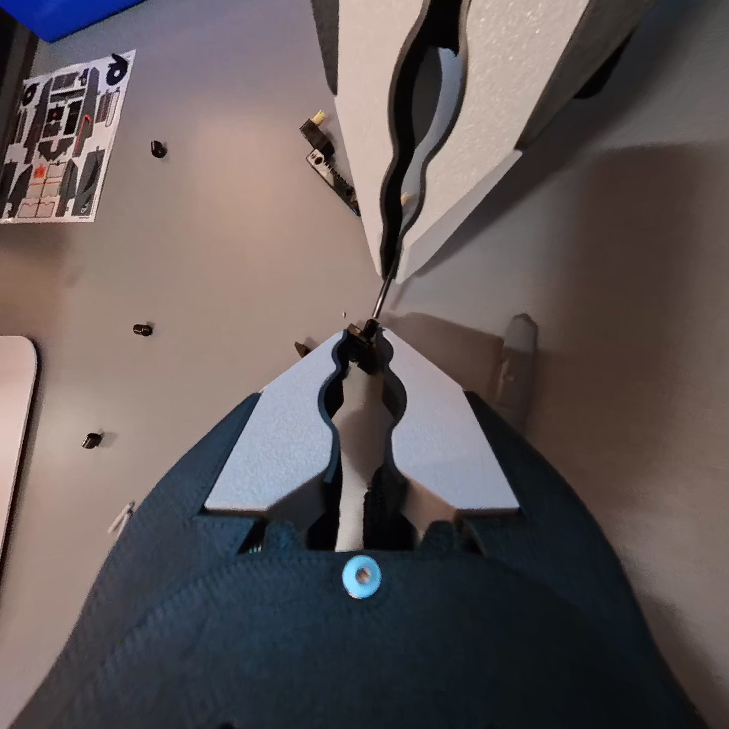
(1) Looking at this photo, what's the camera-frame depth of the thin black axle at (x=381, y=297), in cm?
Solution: ~14.0 centimeters.
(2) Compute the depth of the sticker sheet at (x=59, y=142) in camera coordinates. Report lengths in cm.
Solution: ~27.0 centimeters.
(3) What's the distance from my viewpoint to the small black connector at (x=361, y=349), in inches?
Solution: ~5.8 inches.
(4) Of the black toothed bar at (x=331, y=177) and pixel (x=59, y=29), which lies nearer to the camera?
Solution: The black toothed bar at (x=331, y=177).
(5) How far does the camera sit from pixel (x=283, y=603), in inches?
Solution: ~1.8 inches.
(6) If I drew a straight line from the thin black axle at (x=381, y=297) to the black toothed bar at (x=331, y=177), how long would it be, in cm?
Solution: ~8.0 centimeters.
